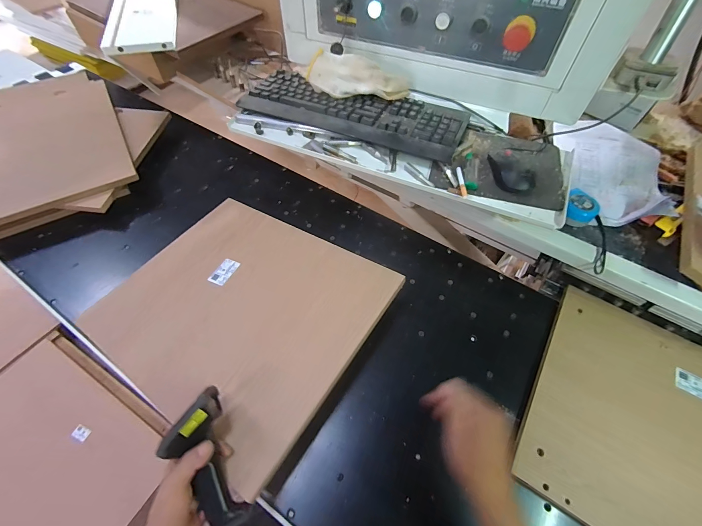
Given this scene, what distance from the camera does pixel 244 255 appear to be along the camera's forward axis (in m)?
0.685

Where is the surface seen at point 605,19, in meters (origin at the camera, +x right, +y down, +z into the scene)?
(0.381, -0.364, 0.479)

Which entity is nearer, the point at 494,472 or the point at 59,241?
the point at 494,472

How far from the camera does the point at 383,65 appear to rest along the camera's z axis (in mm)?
667

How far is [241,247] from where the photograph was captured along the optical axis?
0.703 metres

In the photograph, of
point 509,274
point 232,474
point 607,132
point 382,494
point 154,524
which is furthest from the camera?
point 509,274

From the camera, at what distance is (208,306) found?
0.620m

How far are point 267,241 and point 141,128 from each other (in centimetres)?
56.3

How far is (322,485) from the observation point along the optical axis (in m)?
0.494

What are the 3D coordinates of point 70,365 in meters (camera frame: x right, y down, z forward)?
(-1.320, 0.482, 1.504)

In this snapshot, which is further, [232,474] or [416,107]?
[416,107]

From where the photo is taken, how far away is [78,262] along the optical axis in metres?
0.735

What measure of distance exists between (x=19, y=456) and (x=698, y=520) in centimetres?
240.5

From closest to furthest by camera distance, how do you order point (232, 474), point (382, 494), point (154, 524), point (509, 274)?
point (154, 524), point (232, 474), point (382, 494), point (509, 274)

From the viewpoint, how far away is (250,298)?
613 millimetres

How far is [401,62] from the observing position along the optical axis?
651 mm

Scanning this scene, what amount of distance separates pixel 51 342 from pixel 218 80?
1.521 metres

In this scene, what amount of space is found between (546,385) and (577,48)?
56.8 cm

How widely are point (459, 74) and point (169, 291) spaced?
2.359ft

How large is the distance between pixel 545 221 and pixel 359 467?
486mm

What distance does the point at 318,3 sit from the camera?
0.630 metres

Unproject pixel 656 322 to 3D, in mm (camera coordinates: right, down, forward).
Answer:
(613, 119, 643)

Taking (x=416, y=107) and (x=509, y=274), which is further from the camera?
(x=509, y=274)
